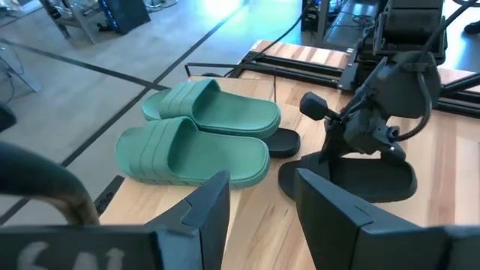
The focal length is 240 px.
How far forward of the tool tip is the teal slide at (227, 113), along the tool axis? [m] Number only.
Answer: 0.326
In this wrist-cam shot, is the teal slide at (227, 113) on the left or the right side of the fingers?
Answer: left
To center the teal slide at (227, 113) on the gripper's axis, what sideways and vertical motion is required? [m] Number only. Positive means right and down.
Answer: (-0.036, 0.053)
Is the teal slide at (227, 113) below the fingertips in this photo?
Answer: no
